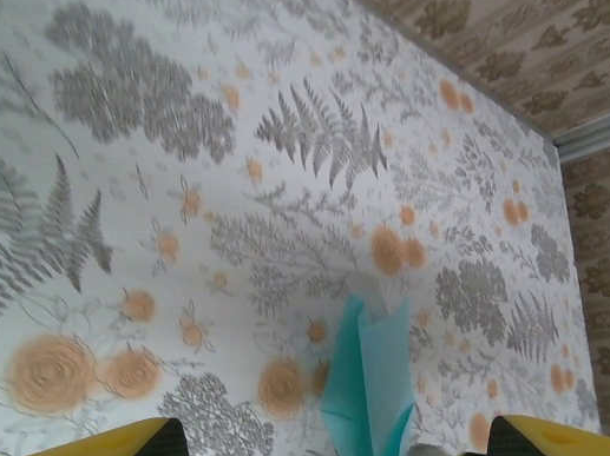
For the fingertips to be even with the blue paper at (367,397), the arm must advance 21.6 cm.
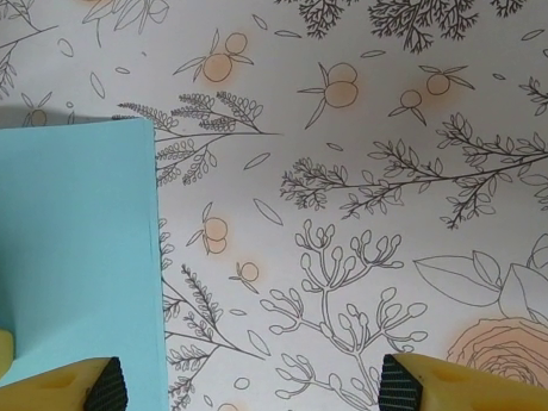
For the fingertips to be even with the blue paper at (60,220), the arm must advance 10.1 cm.
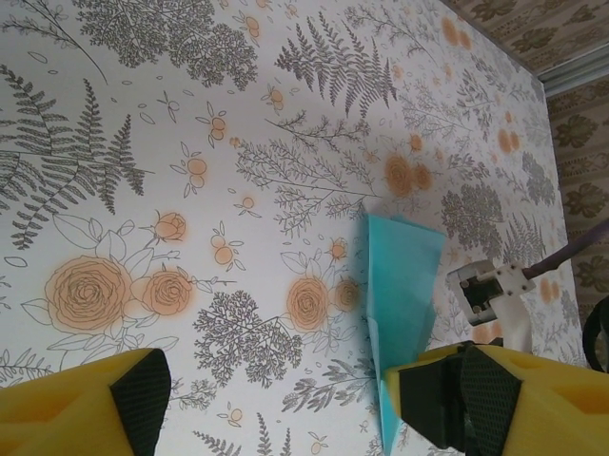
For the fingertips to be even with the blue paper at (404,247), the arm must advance 22.7 cm.
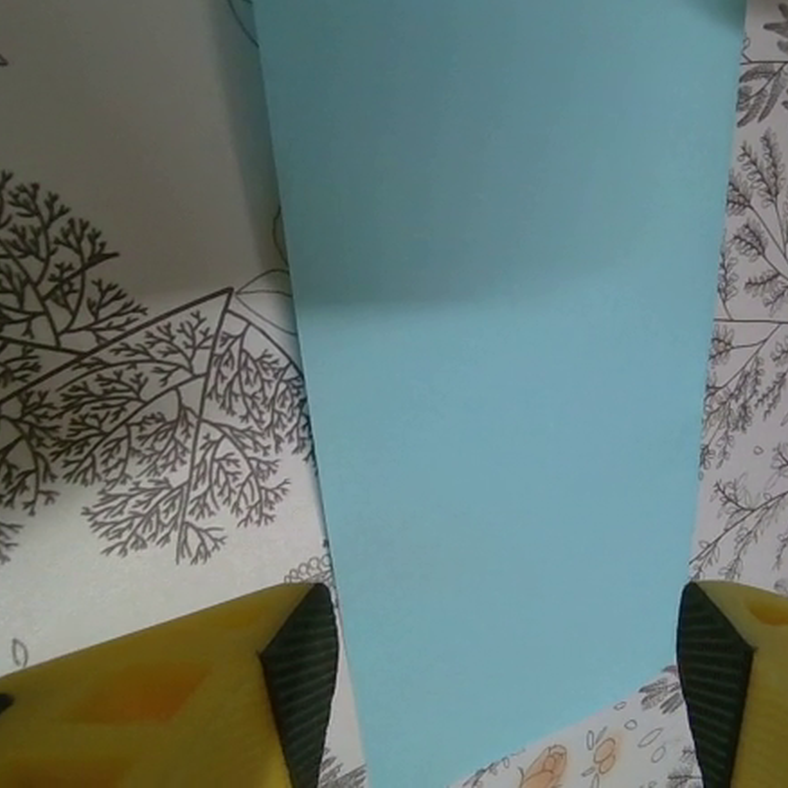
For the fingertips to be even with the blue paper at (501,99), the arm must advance 7.7 cm.
